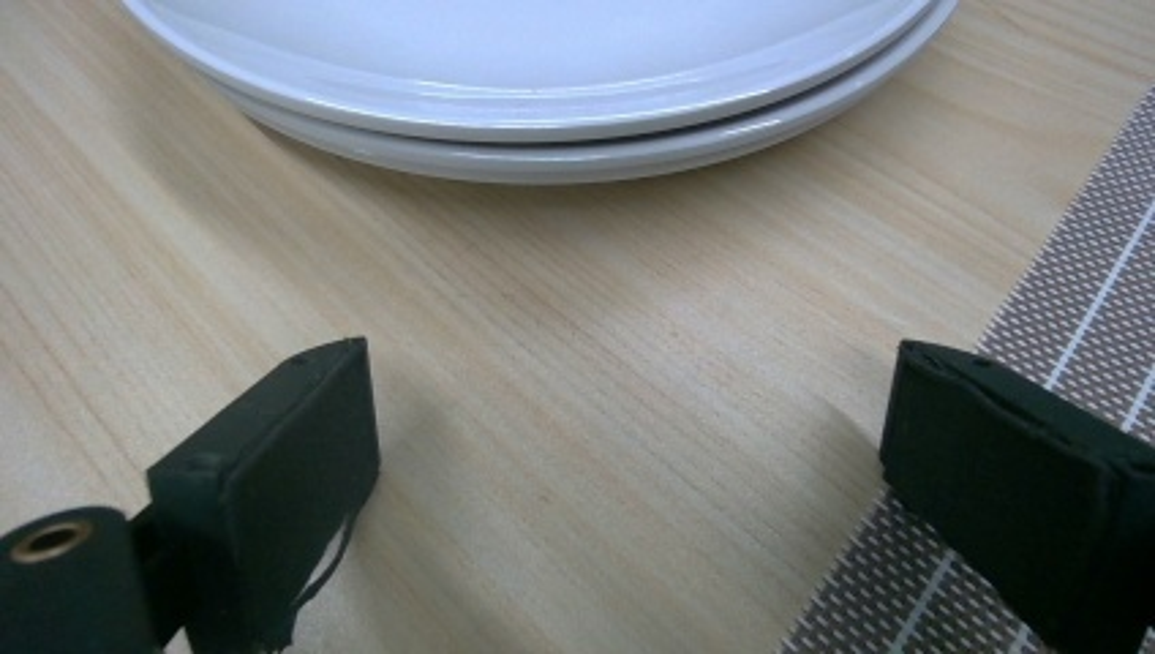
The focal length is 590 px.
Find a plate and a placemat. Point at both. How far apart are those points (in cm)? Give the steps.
Plate: pixel (527, 72), depth: about 14.2 cm
Placemat: pixel (903, 600), depth: about 9.0 cm
Difference in the image plane: about 12.0 cm
Depth difference = 14.2 - 9.0 = 5.2 cm
Straight-line distance = sqrt(difference in the image plane^2 + depth difference^2) = sqrt(12.0^2 + 5.2^2) = 13.1 cm
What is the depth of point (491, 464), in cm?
10.1
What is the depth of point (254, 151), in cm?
13.6
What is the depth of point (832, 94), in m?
0.108
